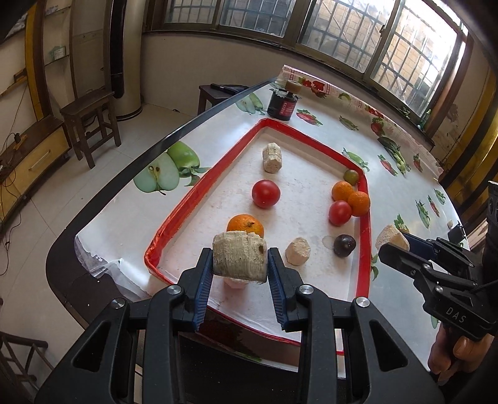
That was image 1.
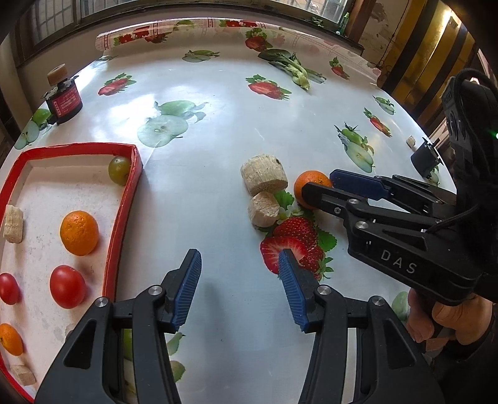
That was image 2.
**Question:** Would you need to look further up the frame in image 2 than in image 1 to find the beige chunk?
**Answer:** yes

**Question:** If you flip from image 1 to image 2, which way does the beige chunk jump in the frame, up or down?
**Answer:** up

